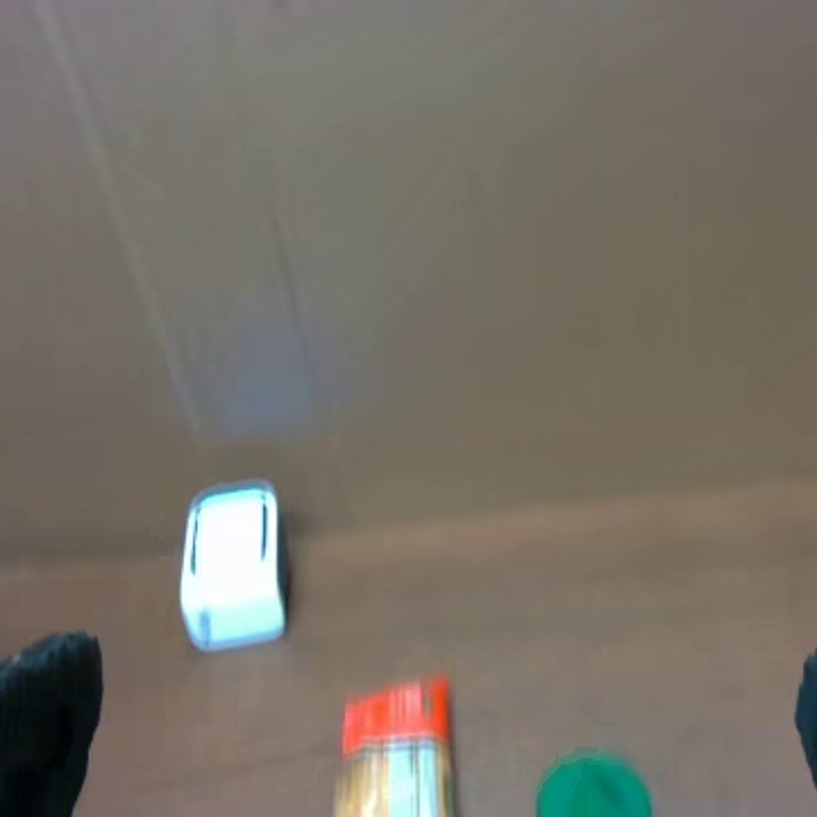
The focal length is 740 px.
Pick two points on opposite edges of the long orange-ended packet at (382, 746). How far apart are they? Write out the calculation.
Real size: about 7.9 cm
Opposite edges: (343, 746), (448, 746)
Size in pixels = 448 - 343 = 105 px
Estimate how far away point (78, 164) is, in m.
0.638
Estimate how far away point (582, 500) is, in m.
0.797
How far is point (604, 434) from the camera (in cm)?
75.7
